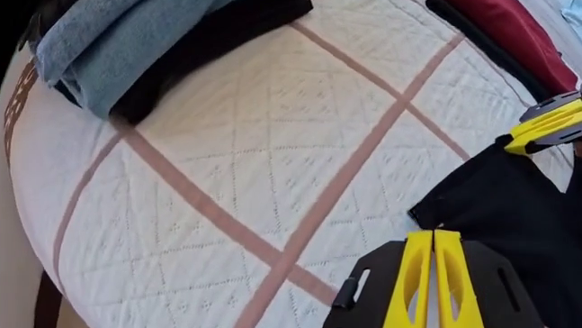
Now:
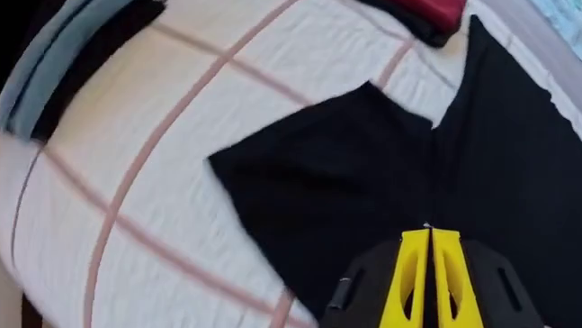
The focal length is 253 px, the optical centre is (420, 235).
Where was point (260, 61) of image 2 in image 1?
[436, 117]
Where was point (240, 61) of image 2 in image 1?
[417, 110]
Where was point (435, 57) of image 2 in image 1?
hidden
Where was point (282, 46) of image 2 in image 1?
[451, 103]
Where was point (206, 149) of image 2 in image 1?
[403, 206]
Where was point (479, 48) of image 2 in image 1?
hidden
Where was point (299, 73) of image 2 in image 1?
[472, 138]
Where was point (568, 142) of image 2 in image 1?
out of view
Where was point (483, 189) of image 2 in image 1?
out of view
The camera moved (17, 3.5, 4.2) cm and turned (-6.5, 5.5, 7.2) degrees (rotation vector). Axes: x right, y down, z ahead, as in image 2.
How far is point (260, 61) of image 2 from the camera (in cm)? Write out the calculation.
Match in image 1: (436, 117)
Lens distortion: too large to triangulate
Depth by eye ≈ 22.8 cm
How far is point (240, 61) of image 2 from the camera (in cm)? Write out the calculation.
Match in image 1: (417, 110)
Lens distortion: too large to triangulate
Depth by eye ≈ 21.4 cm
